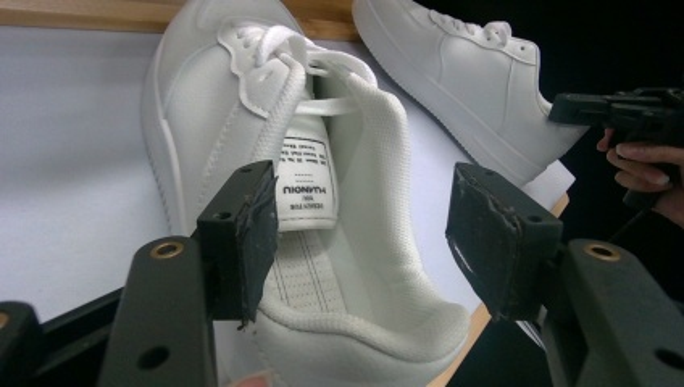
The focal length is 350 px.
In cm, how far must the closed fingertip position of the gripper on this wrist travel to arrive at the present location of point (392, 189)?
4.2

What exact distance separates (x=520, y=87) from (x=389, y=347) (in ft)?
1.04

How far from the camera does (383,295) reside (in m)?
0.15

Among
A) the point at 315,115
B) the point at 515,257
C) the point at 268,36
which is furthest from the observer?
the point at 315,115

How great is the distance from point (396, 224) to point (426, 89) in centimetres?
25.7

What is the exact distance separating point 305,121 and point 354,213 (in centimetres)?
5.1

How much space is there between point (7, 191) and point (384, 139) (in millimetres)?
164

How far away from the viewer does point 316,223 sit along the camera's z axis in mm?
161

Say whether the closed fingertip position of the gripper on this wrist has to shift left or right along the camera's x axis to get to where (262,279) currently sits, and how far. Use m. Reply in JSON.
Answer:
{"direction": "left", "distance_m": 0.025}

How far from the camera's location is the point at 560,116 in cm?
31.9

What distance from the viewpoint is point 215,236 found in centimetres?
7.4

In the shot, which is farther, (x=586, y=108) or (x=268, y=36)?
(x=586, y=108)

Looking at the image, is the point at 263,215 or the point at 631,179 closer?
the point at 263,215

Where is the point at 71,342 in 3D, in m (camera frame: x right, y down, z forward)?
(-0.050, 0.027, 0.064)

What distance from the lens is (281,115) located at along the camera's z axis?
0.11 metres

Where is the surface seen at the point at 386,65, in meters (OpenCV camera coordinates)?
(0.047, -0.136, 0.371)

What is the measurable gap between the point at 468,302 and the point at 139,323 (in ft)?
0.82

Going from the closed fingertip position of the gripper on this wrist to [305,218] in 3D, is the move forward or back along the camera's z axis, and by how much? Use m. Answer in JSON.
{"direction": "forward", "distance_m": 0.050}

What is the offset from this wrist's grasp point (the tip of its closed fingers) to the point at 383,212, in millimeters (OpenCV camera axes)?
(13, 12, 42)

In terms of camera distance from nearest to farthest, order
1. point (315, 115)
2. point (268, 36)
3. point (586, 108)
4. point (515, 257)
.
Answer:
point (515, 257) → point (268, 36) → point (315, 115) → point (586, 108)

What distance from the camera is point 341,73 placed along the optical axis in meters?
0.16

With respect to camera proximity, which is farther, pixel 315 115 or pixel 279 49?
pixel 315 115

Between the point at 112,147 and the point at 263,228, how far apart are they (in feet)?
0.47

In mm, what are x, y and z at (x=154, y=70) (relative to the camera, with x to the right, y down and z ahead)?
(-107, -70, 197)

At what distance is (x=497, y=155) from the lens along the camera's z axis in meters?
0.37

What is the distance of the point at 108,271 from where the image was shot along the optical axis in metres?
0.15

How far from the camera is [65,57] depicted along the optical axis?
0.20 metres
